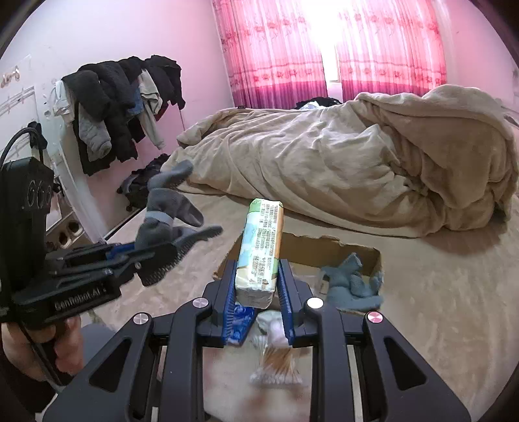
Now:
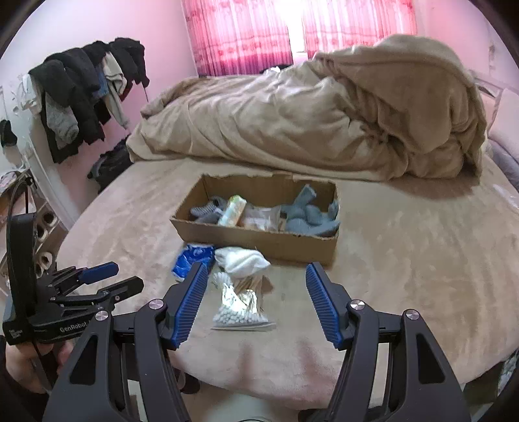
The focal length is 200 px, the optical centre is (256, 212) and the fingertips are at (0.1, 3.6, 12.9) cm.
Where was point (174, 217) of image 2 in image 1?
[215, 274]
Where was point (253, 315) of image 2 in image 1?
[290, 378]
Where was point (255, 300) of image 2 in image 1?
[293, 365]
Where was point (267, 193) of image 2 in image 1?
[311, 251]
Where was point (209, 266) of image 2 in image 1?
[249, 325]
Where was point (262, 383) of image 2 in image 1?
out of view
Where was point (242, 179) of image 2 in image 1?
[287, 237]
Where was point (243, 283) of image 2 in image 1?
[284, 351]
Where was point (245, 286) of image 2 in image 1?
[286, 354]
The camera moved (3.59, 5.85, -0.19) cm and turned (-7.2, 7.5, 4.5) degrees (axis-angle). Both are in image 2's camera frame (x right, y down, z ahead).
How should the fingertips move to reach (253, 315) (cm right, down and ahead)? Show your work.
Same point in image 1: (290, 378)
Lens distortion: too large to triangulate
Estimated depth ≈ 22.3 cm
Right of the camera ≈ -0.3 cm
Down from the camera ≈ 12.6 cm
From the fingertips = (right, down, depth) - fingertips = (-0.3, 12.6, 22.3) - (0.1, 3.6, 12.9) = (-0.4, 9.0, 9.4) cm
If I closed now, would that point be between the fingertips? no
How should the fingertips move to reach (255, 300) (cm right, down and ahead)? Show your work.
Same point in image 1: (293, 365)
Lens distortion: too large to triangulate
Estimated depth ≈ 23.5 cm
Right of the camera ≈ -0.2 cm
Down from the camera ≈ 11.1 cm
From the fingertips = (right, down, depth) - fingertips = (-0.2, 11.1, 23.5) - (0.1, 3.6, 12.9) = (-0.3, 7.5, 10.6) cm
If I closed now, would that point be between the fingertips? no
